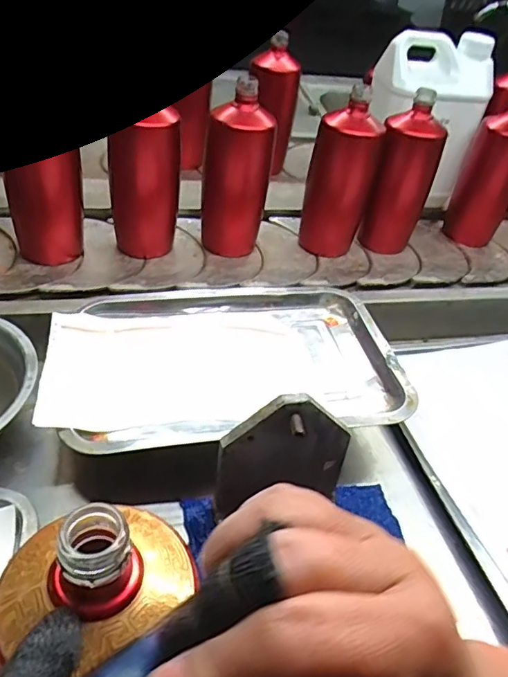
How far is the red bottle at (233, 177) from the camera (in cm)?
66.8
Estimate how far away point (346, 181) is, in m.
0.669
